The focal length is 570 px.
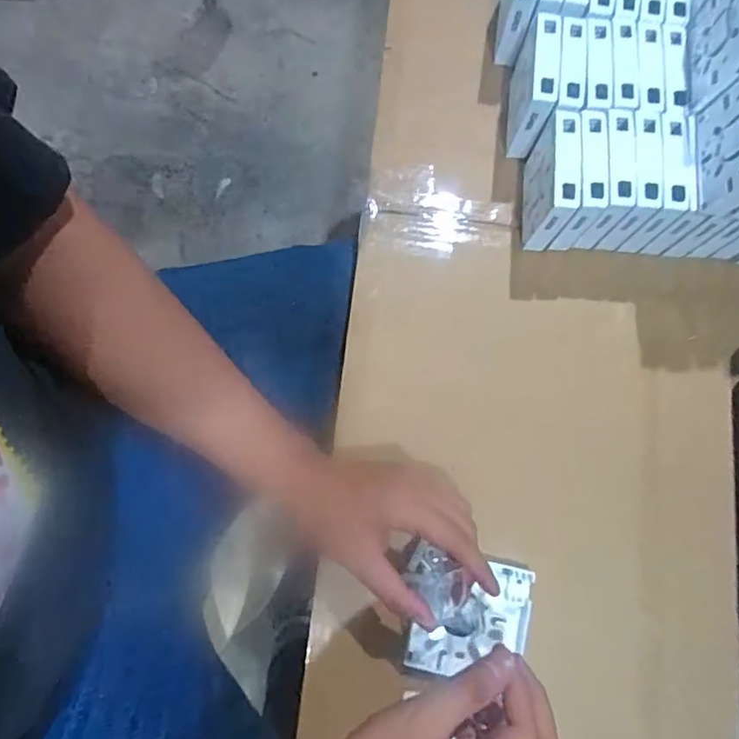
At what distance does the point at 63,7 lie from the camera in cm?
142.3

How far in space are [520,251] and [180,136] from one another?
3.764 ft

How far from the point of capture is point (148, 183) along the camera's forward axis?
1.328 meters

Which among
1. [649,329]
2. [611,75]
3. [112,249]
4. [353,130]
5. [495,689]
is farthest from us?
[353,130]

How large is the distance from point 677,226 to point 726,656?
1.181ft

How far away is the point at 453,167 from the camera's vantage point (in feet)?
1.754

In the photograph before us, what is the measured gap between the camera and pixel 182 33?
1451 mm

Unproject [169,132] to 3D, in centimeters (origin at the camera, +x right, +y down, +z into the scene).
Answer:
(-48.9, -58.3, 137.9)

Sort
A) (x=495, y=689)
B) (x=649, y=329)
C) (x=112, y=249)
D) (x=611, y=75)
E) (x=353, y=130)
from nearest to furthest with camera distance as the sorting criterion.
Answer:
(x=495, y=689) → (x=112, y=249) → (x=611, y=75) → (x=649, y=329) → (x=353, y=130)

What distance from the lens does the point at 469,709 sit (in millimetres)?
332

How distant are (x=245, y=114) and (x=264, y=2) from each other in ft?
1.080

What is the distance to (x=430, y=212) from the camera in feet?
1.734

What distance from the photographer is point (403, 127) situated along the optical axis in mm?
544

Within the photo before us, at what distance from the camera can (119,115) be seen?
4.535 feet

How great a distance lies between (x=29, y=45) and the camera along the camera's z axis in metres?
1.445

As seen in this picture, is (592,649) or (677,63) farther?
(592,649)

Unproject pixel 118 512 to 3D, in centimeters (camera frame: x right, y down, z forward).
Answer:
(-18.6, 10.6, 42.9)

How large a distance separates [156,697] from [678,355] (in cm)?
49.6

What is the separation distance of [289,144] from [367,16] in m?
0.390

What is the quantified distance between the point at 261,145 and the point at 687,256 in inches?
43.92

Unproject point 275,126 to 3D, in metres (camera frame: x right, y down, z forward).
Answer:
(-0.232, -0.600, 1.384)

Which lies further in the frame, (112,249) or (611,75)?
(611,75)

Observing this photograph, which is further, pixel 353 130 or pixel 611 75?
pixel 353 130
